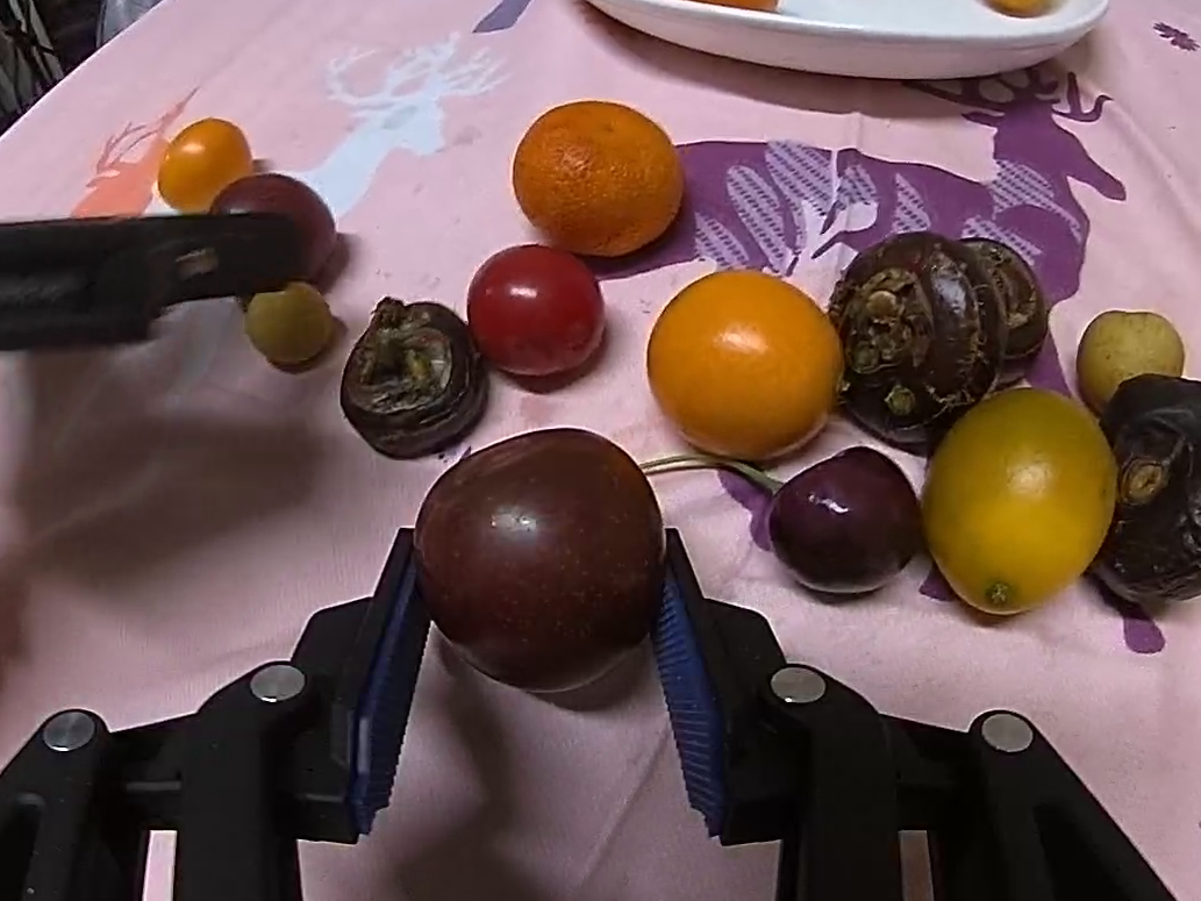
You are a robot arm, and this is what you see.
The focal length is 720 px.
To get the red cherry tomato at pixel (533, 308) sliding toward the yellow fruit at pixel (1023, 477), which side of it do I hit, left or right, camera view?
Left

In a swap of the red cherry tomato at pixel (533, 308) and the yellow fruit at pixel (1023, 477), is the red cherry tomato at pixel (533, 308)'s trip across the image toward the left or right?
Right

